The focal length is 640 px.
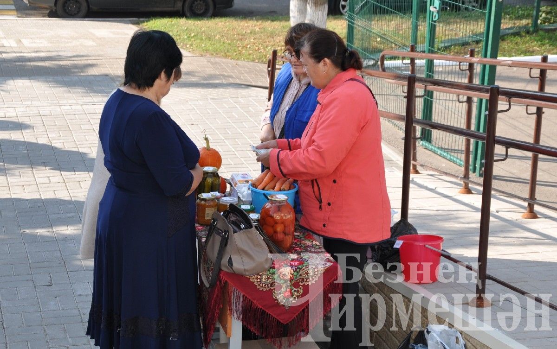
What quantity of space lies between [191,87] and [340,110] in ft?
26.6

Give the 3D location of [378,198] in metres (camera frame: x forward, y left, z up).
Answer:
(3.35, -0.52, -0.12)

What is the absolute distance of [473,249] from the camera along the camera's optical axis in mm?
4672

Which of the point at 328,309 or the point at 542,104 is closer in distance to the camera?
the point at 328,309

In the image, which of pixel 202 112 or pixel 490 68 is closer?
pixel 490 68

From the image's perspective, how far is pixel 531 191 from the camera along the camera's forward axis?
575 centimetres

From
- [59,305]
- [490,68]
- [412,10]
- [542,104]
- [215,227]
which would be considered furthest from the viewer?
[412,10]

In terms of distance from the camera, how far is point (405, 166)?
4.21 meters

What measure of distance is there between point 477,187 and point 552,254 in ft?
6.42

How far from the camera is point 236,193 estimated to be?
12.7ft

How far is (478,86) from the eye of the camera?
144 inches

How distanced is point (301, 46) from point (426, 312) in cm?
159

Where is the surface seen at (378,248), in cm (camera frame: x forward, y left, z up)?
(391, -61, -45)

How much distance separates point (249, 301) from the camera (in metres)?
3.11

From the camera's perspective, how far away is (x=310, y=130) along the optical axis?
11.0ft

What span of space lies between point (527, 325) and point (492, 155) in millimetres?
902

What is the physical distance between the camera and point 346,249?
3.42 metres

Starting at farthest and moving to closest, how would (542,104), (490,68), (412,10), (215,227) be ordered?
(412,10)
(490,68)
(542,104)
(215,227)

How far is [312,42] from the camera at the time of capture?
3.17 meters

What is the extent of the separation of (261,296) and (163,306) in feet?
1.60

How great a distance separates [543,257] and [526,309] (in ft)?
3.57

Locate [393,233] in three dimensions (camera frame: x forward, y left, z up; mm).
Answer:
(4035, -723, -374)

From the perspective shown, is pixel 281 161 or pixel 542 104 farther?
pixel 542 104
